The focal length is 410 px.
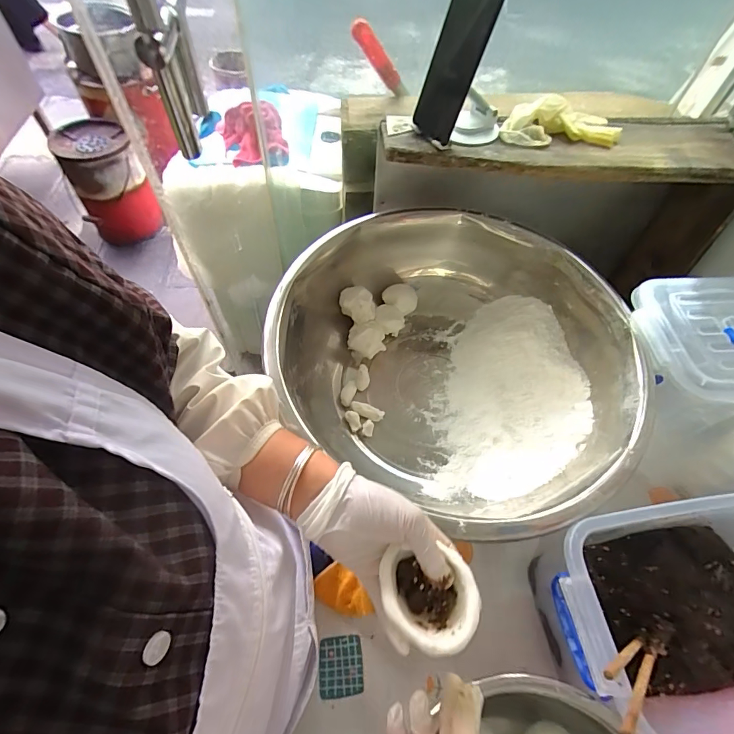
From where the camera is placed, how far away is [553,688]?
0.380 meters

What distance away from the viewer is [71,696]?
15.4cm

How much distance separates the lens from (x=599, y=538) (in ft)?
1.773

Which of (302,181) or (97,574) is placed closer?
(97,574)

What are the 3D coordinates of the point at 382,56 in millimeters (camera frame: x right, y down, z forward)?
(23, -452, 600)

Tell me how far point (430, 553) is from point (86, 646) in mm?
210

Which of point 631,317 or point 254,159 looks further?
point 254,159

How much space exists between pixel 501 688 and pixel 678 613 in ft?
0.801

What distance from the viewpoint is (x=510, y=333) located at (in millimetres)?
677

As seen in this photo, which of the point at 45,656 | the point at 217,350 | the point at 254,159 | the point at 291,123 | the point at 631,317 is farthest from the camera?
the point at 291,123

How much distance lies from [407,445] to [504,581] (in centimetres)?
21.3

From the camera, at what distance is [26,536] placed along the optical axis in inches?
5.61

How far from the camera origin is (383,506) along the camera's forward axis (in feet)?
0.972

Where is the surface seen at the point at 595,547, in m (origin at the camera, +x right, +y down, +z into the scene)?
(0.297, 0.234, 0.535)

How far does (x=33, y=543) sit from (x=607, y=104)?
3.328ft

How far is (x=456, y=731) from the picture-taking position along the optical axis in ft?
0.927

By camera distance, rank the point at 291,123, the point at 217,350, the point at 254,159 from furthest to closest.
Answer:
the point at 291,123, the point at 254,159, the point at 217,350

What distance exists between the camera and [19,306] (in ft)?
0.584

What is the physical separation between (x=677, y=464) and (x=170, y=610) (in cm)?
64.0

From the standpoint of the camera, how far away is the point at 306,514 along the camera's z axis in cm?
30.9

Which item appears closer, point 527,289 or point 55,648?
point 55,648

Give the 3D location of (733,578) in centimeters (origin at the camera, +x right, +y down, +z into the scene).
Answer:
(43.3, 25.0, 48.7)

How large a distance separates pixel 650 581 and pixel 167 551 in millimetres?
552
